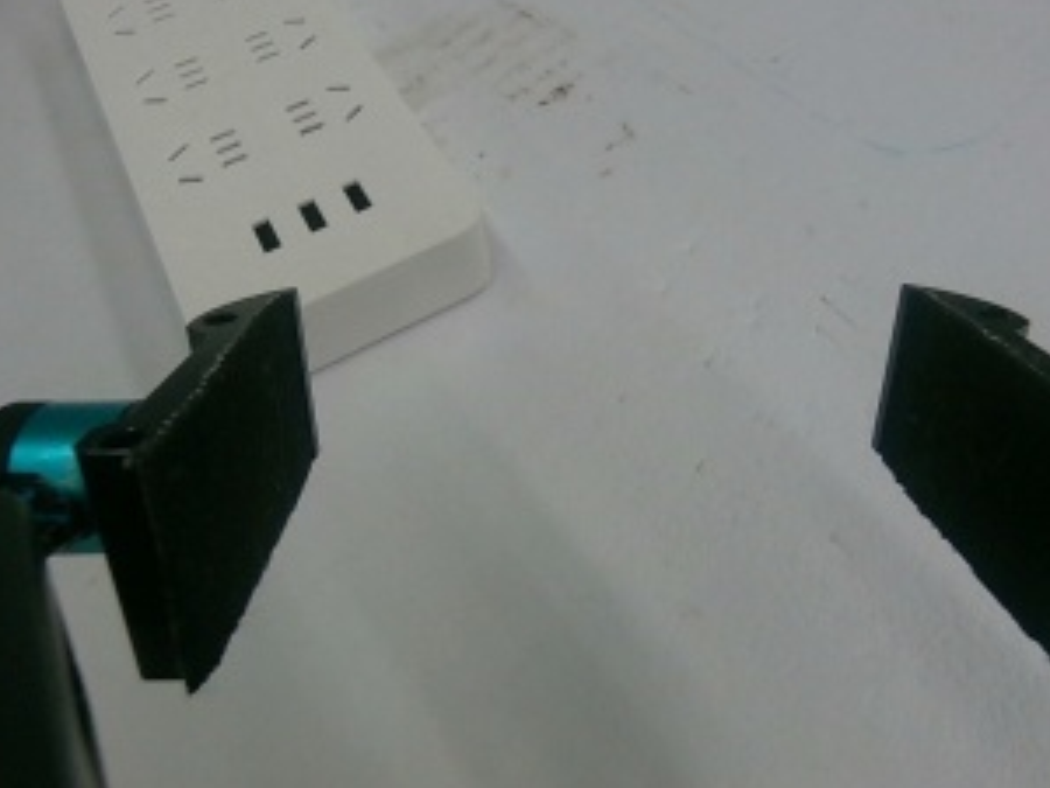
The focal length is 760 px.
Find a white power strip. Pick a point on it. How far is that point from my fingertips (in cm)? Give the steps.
Where the fingertips would meet: at (594, 418), depth ~ 11.2 cm
White power strip: at (302, 190), depth ~ 22.2 cm
Ahead = object depth - fingertip depth = 22.2 - 11.2 = 11.0 cm
Right of the fingertips ~ -7.7 cm
Down from the fingertips ~ -6.0 cm
Distance = sqrt(ahead**2 + right**2 + down**2) = sqrt(11.0**2 + (-7.7)**2 + (-6.0)**2) = 14.7 cm
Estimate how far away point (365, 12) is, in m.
0.32
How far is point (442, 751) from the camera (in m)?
0.17
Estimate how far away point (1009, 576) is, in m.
0.09
